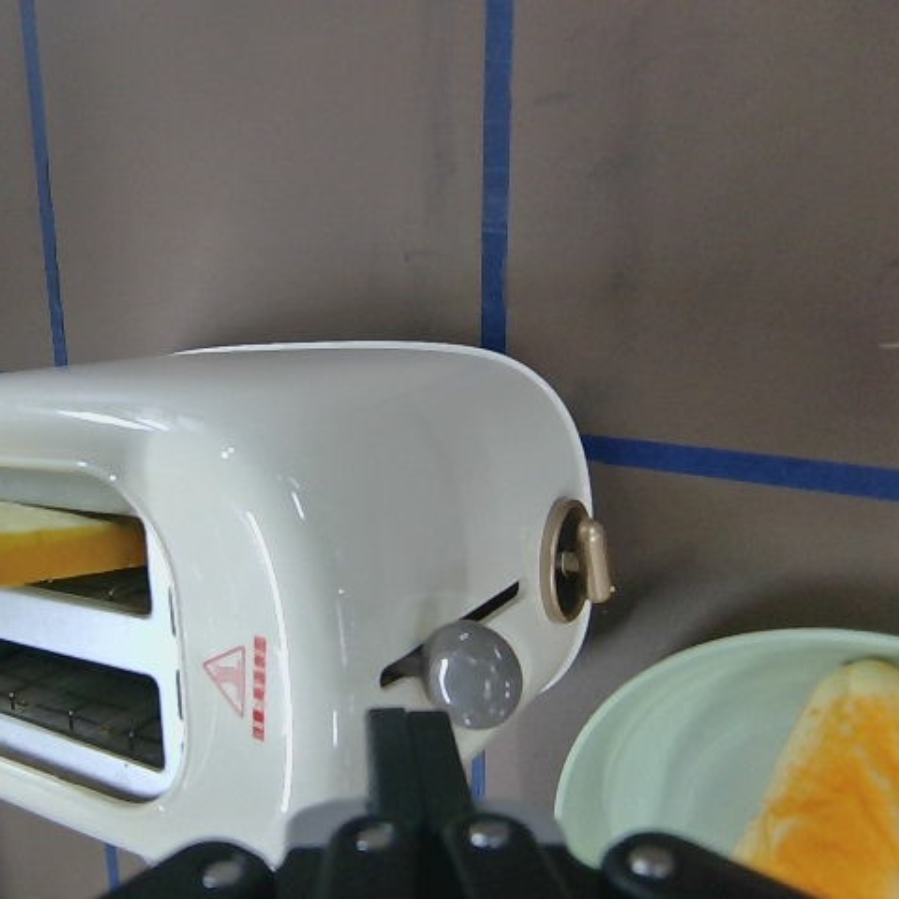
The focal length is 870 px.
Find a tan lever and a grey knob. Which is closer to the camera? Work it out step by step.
Tan lever: pixel (583, 560), depth: about 27.0 cm
Grey knob: pixel (472, 675), depth: about 18.7 cm
Comparison: 18.7 < 27.0
Closer to the camera: grey knob
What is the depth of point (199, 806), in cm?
21.4
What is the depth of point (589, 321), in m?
0.303
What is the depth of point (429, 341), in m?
0.338
